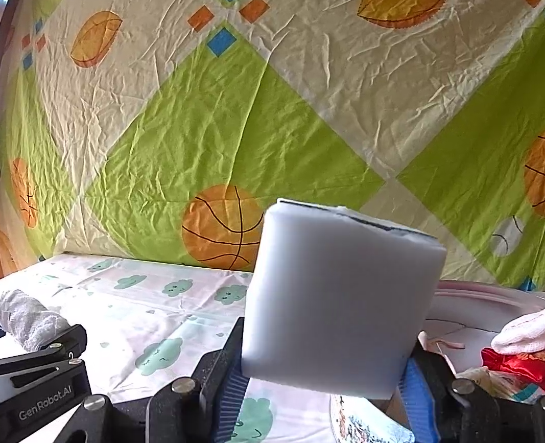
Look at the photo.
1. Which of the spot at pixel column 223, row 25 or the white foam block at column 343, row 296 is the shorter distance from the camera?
The white foam block at column 343, row 296
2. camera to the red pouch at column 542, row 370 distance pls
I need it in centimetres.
About 13.2 cm
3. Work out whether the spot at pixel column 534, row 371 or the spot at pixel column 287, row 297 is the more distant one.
The spot at pixel column 534, row 371
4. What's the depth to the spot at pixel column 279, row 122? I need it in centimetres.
About 43.6 cm
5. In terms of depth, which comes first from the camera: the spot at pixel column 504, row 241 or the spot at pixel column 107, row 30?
The spot at pixel column 504, row 241
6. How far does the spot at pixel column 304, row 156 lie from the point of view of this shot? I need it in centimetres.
About 43.9 cm
